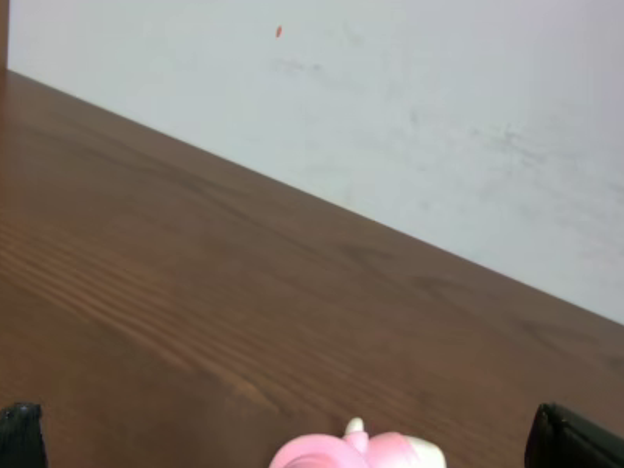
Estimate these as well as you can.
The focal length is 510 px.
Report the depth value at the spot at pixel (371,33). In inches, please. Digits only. 22.0
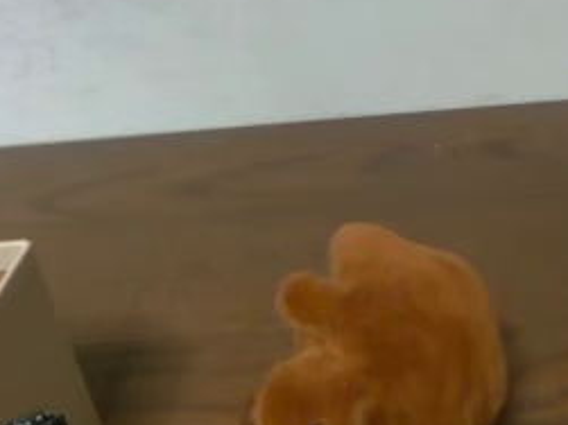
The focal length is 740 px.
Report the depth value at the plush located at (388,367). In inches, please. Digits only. 10.2
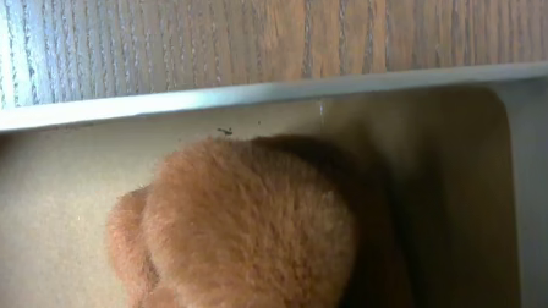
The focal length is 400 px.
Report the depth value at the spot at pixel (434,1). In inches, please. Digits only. 6.7
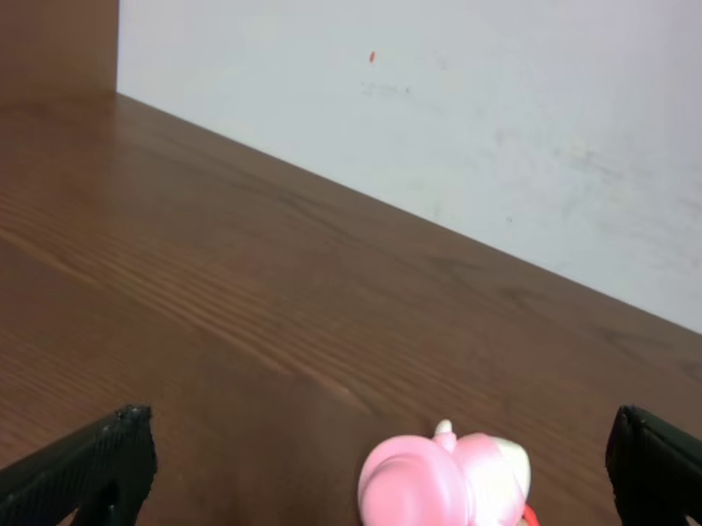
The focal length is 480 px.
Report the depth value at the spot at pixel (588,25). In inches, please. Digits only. 19.1
